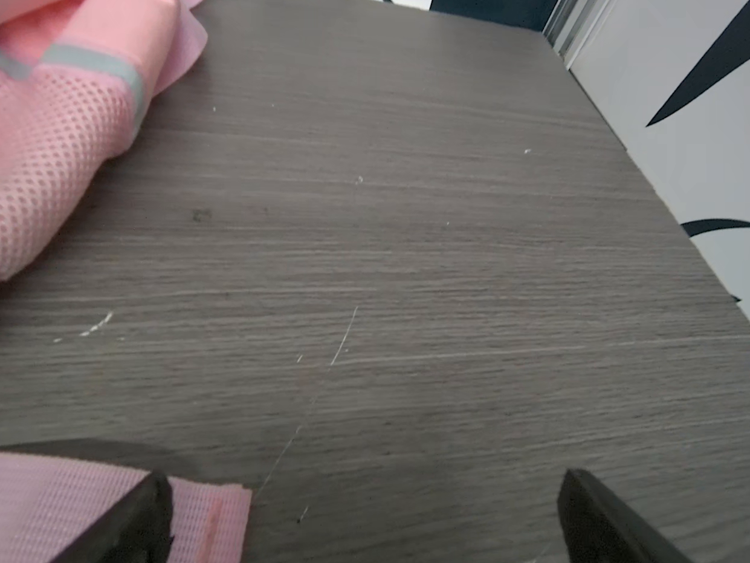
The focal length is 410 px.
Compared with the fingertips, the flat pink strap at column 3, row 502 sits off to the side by 104 mm to the left.
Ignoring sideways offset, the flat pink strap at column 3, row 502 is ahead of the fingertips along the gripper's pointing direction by 13 mm.
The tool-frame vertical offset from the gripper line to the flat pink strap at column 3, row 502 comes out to 22 mm down.
